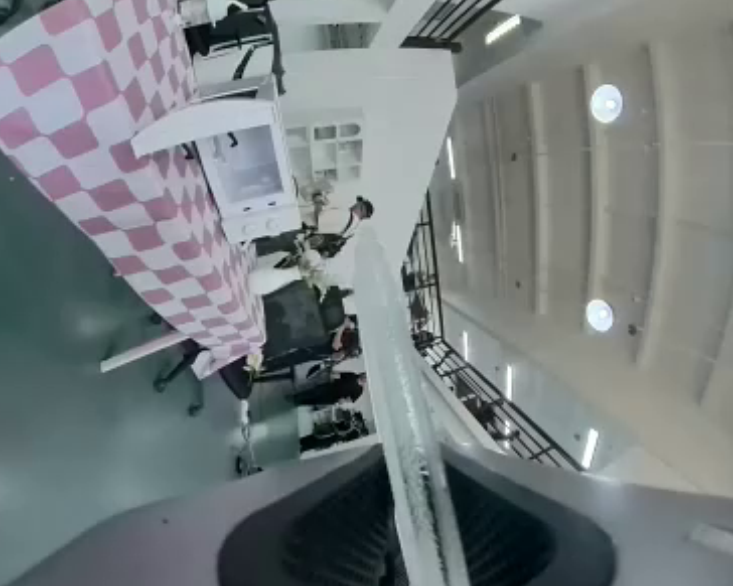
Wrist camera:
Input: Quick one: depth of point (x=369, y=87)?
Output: approx. 310.8 centimeters
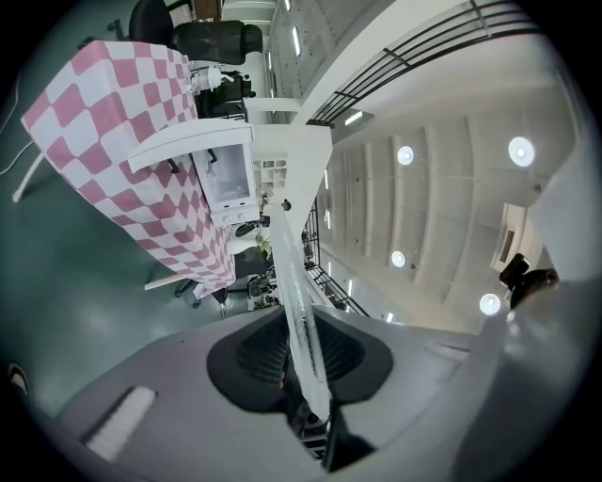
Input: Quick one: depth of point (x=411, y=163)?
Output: approx. 250.9 centimeters
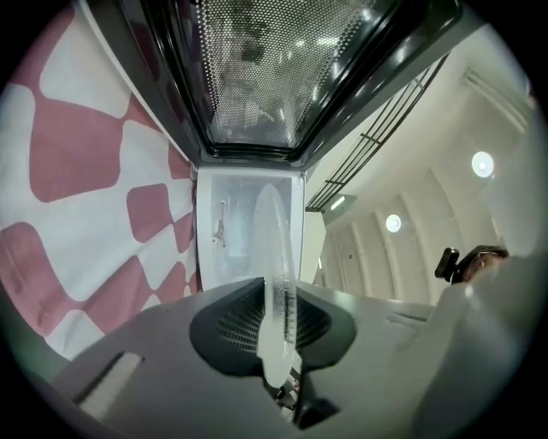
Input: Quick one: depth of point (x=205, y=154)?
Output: approx. 19.3 centimeters
